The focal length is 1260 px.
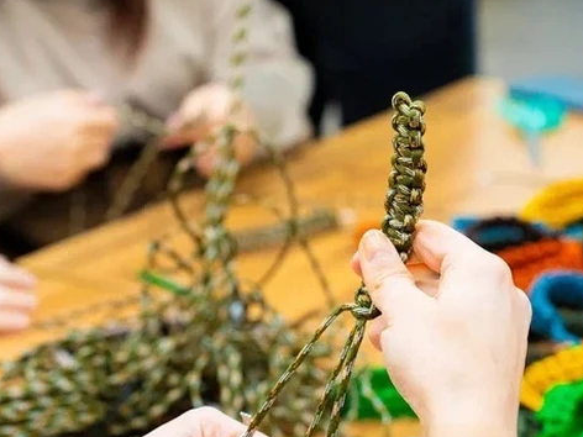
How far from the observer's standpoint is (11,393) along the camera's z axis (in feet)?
2.91

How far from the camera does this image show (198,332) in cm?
92

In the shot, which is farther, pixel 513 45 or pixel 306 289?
pixel 513 45

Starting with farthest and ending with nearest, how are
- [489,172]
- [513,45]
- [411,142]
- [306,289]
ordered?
[513,45] > [489,172] > [306,289] > [411,142]

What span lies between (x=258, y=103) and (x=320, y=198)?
24cm

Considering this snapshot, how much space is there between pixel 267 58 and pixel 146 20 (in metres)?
0.17

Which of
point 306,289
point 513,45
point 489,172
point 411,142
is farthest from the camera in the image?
point 513,45

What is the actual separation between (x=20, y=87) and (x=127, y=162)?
0.52 feet

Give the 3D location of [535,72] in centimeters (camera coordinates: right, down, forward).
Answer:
(67, -40, 349)

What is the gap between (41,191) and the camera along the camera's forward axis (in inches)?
56.2

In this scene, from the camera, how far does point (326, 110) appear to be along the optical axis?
6.27 feet

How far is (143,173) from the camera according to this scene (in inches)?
56.4

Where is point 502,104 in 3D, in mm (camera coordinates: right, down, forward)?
(255, -138, 1540)

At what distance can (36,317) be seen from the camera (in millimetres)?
1078

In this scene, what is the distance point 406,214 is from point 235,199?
0.45m

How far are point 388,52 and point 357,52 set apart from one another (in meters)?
0.05

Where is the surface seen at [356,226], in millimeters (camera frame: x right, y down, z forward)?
(62, 8, 1208)

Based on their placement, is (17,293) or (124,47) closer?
(17,293)

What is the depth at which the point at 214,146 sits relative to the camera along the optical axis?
1.02 meters

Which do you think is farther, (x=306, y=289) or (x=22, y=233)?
(x=22, y=233)

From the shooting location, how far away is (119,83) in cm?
152

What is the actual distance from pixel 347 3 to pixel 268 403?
130 cm

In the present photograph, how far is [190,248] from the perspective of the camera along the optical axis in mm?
1186
